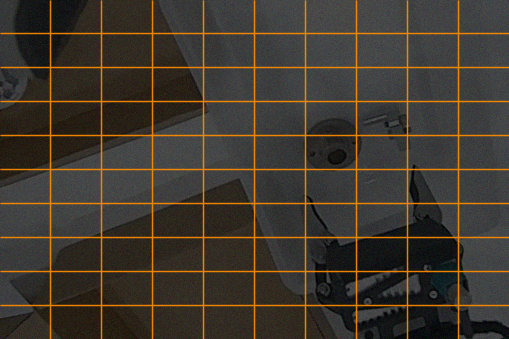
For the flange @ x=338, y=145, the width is 5 cm.
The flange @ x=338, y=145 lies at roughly 46 cm from the camera.
